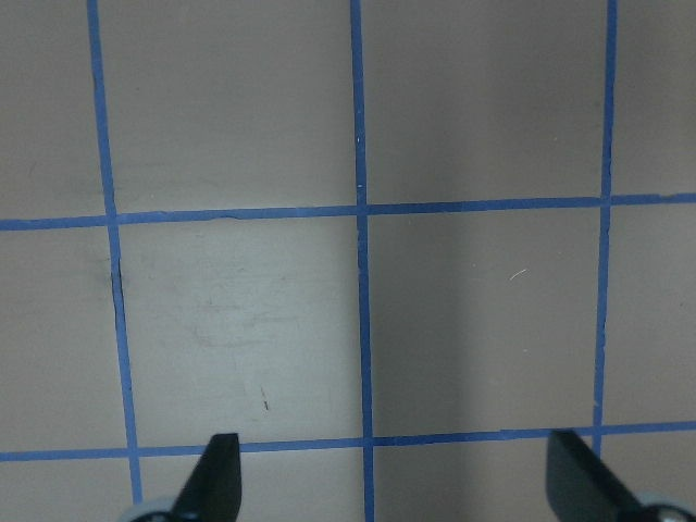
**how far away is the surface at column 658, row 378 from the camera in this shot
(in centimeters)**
52.2 cm.

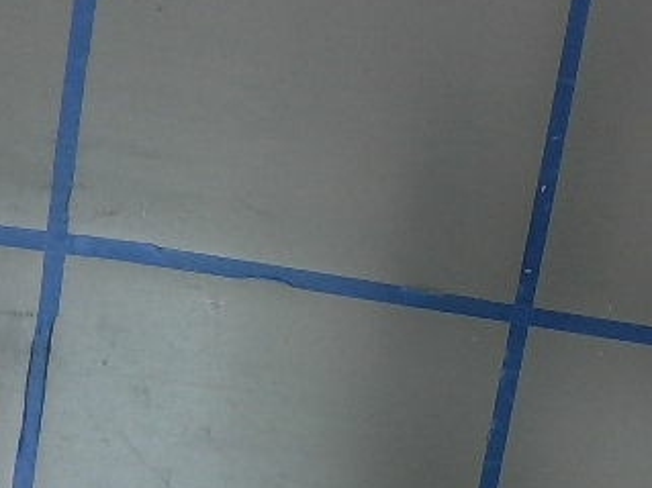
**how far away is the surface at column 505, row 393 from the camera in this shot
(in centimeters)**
49.4 cm.

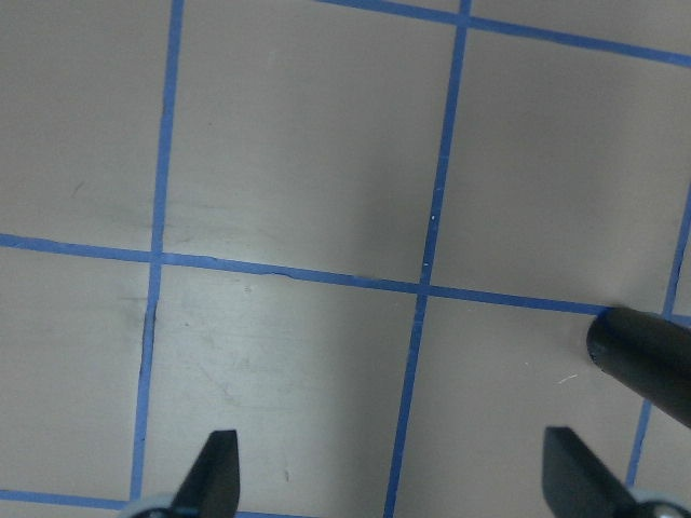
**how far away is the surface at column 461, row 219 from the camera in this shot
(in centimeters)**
45.6 cm.

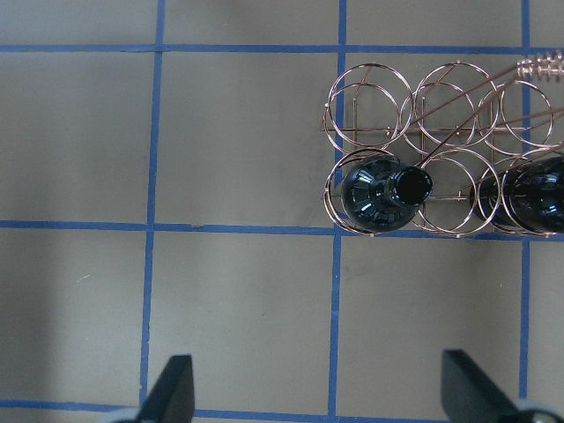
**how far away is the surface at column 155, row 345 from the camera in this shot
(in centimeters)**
53.2 cm.

